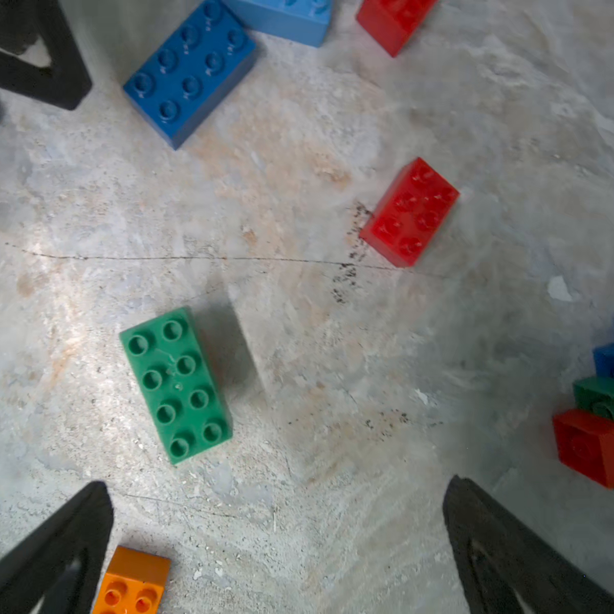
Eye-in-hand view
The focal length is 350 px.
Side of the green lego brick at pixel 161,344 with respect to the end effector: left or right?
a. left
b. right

a

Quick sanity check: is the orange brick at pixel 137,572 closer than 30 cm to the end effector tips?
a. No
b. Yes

b

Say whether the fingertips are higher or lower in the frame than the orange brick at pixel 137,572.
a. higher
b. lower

a

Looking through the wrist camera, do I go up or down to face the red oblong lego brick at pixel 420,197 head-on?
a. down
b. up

b

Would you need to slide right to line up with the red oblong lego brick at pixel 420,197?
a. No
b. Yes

b

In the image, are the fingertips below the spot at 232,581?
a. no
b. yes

a

